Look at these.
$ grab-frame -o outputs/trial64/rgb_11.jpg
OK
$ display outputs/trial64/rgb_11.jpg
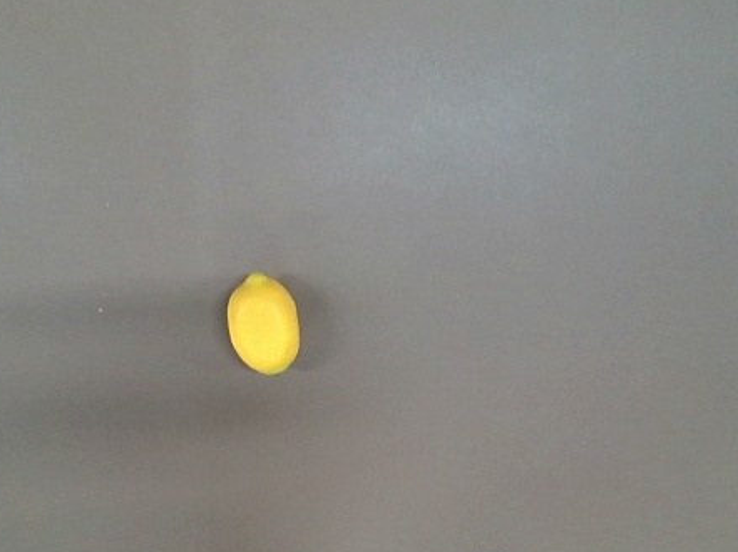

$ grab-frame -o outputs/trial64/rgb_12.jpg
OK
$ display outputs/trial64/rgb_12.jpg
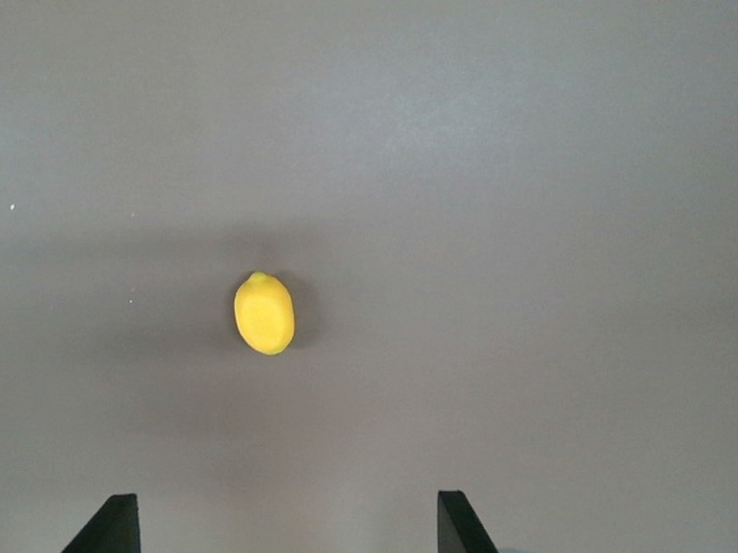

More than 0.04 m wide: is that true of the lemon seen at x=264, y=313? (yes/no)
yes

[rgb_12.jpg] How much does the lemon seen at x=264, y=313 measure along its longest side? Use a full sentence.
The length of the lemon seen at x=264, y=313 is about 0.091 m.

